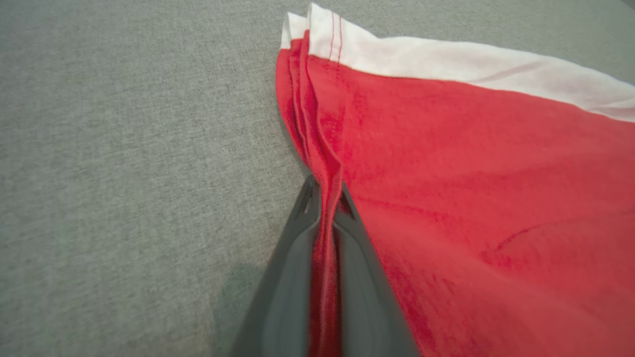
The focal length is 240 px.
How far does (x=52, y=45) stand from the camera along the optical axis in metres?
0.114

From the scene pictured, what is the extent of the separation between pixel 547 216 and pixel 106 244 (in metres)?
0.178

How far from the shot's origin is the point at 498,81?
0.438 feet

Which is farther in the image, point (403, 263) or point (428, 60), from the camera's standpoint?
point (428, 60)

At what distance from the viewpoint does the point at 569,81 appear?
13.4cm

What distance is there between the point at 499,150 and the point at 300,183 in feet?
0.322

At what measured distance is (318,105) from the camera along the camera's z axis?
0.357 feet

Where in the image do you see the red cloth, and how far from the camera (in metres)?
(471,174), 0.108 metres

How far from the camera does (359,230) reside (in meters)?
0.074

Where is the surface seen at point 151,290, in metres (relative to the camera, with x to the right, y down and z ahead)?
(-0.054, 0.039, 0.077)

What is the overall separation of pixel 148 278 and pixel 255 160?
0.180 feet

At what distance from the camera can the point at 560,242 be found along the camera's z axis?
0.100 m

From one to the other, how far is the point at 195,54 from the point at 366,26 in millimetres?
104

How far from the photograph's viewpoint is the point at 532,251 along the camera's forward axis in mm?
98

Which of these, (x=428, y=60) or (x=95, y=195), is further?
(x=428, y=60)

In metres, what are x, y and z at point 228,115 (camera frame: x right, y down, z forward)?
(-0.039, -0.025, 0.108)

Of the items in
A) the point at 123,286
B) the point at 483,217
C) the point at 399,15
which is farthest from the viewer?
the point at 399,15

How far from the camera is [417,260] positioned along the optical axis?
87mm
